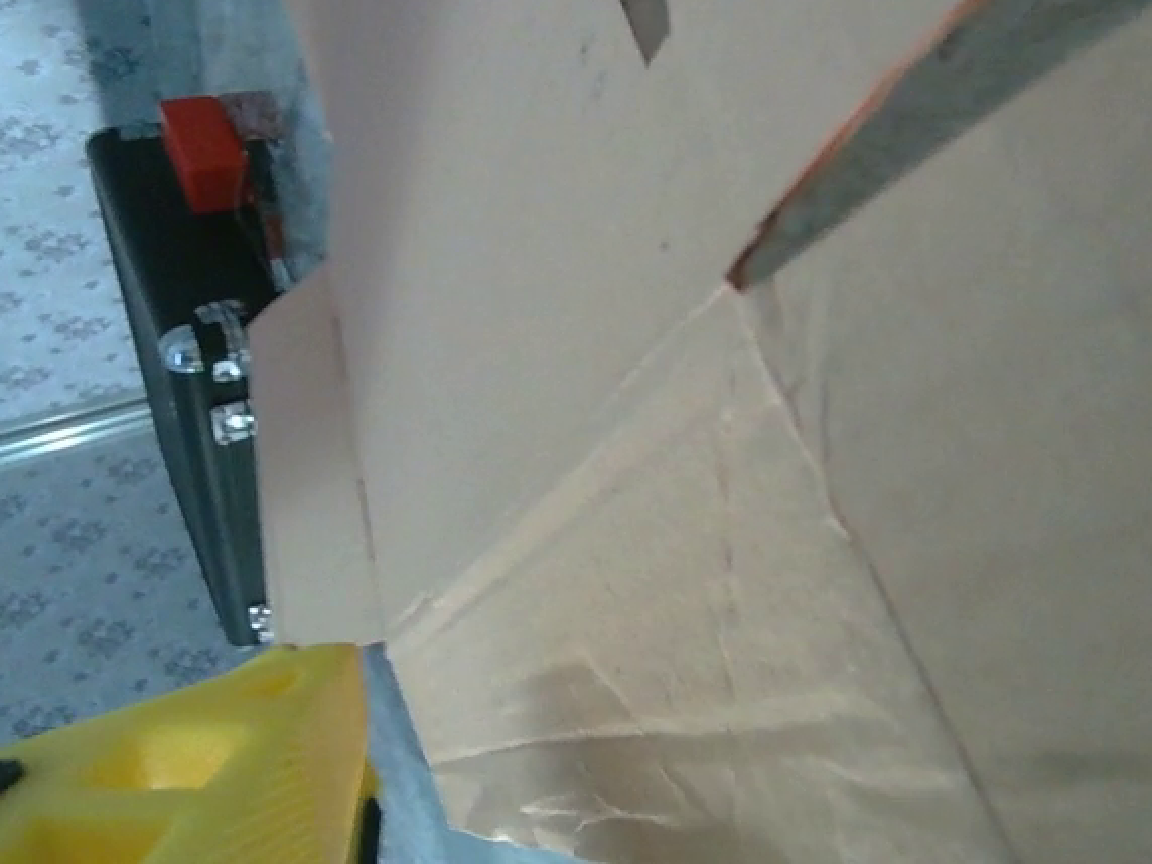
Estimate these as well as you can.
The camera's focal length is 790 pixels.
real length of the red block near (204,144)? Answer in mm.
65

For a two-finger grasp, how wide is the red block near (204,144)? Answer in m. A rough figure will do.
0.03

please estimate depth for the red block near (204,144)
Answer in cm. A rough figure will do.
40

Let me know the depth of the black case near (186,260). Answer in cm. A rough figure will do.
38

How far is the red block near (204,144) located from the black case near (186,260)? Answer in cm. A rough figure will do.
6

